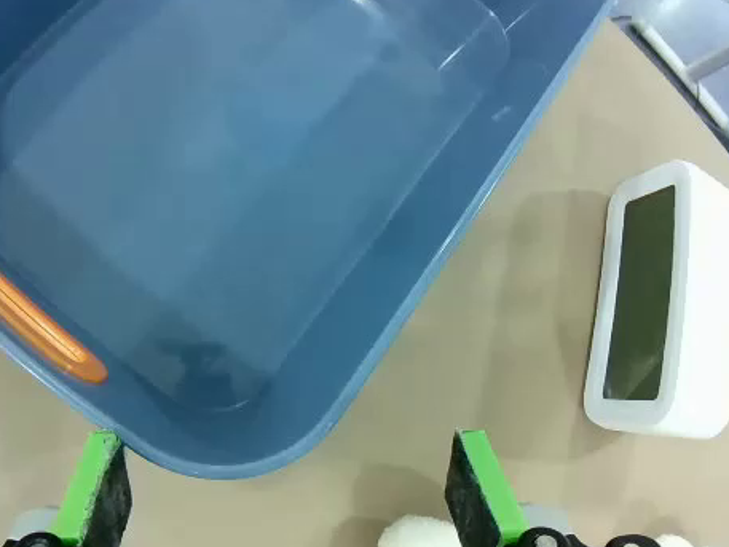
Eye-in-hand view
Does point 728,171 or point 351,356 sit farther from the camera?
point 728,171
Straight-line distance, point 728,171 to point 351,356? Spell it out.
thirteen inches
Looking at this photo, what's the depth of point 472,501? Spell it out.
five inches
